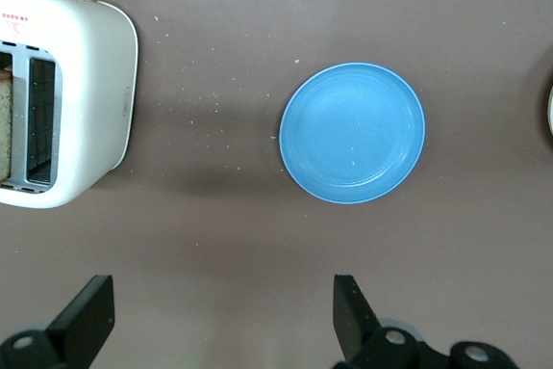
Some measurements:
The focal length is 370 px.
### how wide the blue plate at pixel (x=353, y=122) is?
0.197 meters.

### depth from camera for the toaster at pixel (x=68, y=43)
0.348 meters.

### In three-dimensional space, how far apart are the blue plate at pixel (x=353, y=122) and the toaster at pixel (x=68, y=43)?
0.365 meters.

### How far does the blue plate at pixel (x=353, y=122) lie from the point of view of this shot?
0.520 meters.

